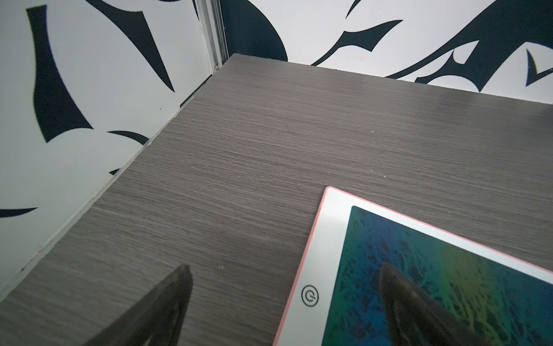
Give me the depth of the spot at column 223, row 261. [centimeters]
15.8 cm or so.
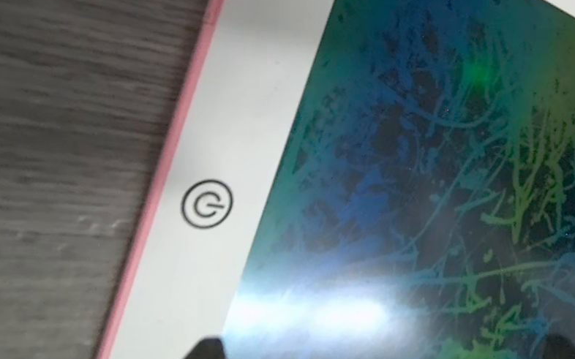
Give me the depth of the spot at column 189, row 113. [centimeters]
12.8 cm or so.
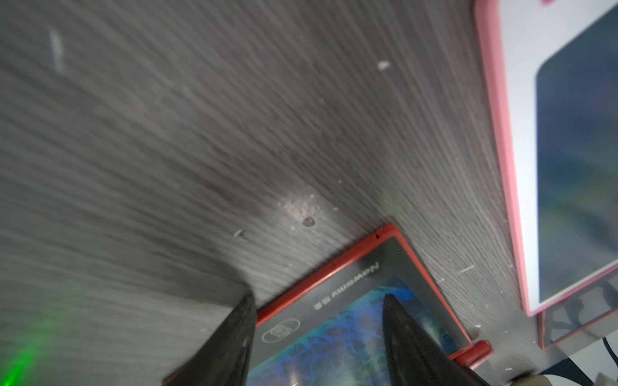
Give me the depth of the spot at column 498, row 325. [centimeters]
20.2 cm or so.
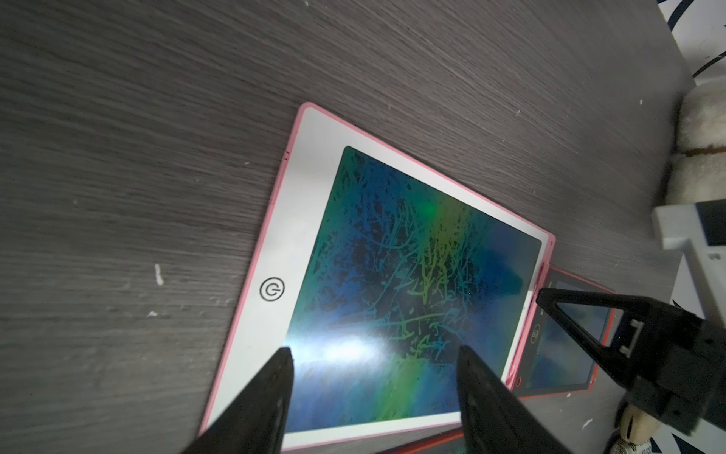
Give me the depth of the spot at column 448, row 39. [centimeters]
17.6 cm or so.
